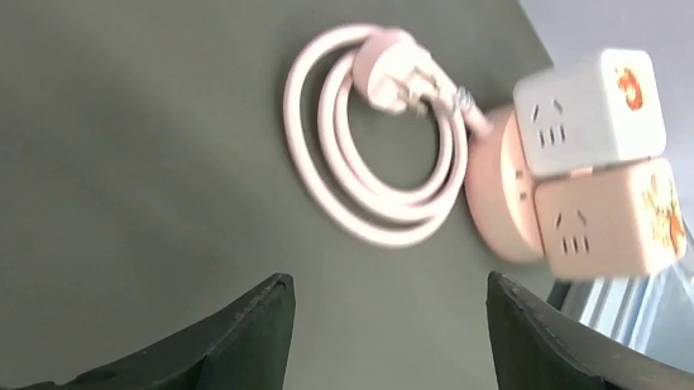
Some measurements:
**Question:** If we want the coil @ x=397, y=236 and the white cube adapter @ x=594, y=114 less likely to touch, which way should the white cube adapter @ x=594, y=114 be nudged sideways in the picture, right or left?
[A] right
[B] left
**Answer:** A

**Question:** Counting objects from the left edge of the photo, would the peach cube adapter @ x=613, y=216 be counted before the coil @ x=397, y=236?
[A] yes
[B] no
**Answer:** B

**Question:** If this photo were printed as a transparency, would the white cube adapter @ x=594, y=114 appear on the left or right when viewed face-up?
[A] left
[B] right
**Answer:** B

